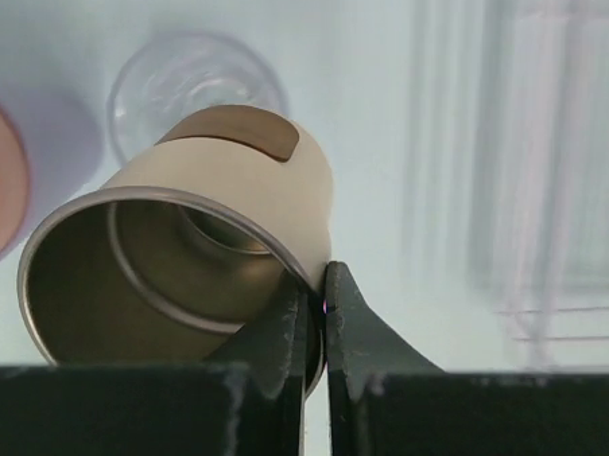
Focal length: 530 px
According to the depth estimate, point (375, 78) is 32cm from the camera.
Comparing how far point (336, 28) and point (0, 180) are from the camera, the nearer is point (0, 180).
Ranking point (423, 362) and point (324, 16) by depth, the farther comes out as point (324, 16).
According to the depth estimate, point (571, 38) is 32cm from the camera.
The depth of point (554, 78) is 32cm.
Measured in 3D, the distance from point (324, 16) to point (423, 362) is 27cm.
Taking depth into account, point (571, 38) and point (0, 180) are 32cm apart.
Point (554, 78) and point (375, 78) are 11cm apart.
